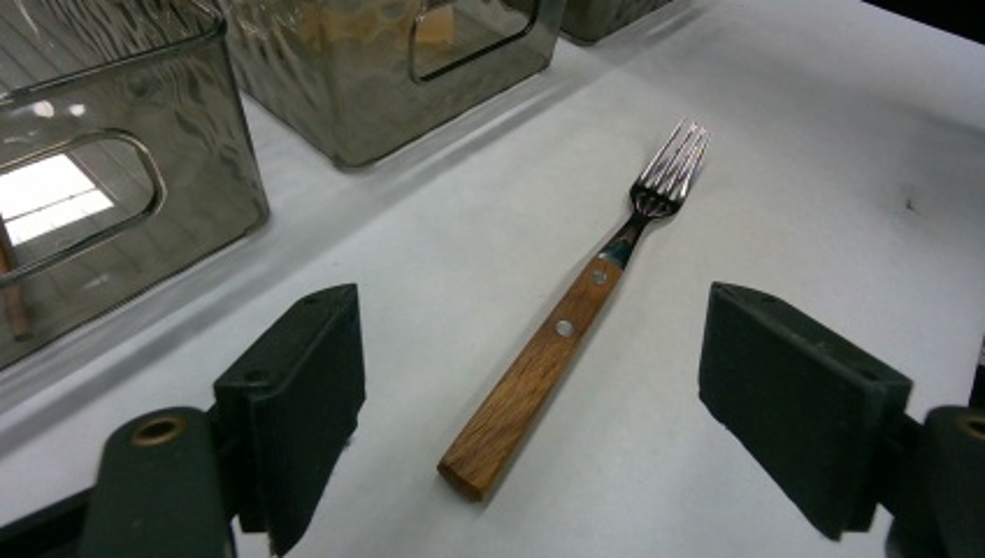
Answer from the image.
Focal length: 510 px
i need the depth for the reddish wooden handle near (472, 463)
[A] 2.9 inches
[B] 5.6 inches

B

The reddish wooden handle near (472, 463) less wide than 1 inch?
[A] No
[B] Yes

B

